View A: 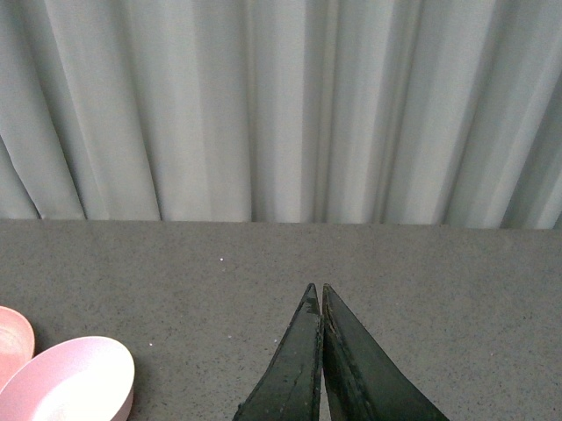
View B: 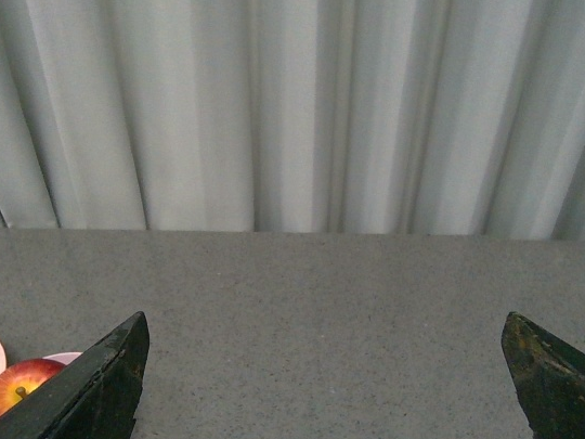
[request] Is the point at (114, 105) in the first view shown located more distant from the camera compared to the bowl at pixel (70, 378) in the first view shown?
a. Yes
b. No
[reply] a
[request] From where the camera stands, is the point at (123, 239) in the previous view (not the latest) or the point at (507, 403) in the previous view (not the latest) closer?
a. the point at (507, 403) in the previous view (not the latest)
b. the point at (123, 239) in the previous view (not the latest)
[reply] a
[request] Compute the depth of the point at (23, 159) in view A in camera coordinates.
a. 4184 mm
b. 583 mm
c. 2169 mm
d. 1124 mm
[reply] b
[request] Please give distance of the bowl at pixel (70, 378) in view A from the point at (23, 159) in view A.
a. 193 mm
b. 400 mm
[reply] b
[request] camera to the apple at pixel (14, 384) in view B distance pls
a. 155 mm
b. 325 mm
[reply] b
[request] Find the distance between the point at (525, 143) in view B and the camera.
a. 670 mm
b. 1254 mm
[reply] a
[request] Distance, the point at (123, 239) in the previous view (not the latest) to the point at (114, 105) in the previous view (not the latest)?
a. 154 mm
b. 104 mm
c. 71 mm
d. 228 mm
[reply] d
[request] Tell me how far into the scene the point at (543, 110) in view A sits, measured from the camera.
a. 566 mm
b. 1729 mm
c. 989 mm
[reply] a
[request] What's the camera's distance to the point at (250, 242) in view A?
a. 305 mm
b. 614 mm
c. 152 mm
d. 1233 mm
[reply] b
